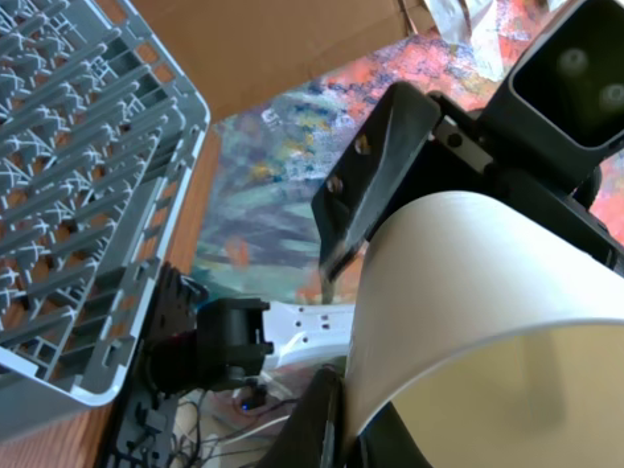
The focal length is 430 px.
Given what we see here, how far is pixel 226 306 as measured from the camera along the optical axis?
0.445 metres

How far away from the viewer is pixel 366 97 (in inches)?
32.85

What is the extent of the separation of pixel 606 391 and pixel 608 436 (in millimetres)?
11

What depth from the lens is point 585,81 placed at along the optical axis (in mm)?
141

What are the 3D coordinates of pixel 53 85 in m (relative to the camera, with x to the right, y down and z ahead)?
(-0.300, -0.173, 0.524)

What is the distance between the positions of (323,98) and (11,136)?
0.531 meters

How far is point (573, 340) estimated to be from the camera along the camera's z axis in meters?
0.112

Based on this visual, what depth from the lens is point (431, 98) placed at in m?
0.172

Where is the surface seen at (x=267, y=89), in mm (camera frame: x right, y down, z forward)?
(-82, -273, 819)

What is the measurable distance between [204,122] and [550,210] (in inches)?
23.53

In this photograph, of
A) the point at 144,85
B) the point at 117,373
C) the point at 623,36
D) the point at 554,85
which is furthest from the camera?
the point at 144,85

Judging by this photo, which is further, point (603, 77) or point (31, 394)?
point (31, 394)

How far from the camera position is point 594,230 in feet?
0.511

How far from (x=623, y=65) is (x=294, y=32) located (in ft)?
2.281

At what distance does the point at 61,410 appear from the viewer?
1.114 feet

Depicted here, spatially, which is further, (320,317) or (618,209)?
(618,209)

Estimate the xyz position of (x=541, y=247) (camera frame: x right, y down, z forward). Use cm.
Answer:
(4.8, 0.3, 8.6)

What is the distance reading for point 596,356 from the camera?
10.8 cm

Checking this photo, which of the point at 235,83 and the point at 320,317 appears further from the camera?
the point at 235,83

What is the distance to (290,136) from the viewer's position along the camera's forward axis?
0.898 metres

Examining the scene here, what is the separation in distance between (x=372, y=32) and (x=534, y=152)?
2.163ft

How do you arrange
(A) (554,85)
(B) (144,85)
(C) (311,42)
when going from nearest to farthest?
(A) (554,85) → (B) (144,85) → (C) (311,42)

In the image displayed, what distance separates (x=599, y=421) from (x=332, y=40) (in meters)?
0.759
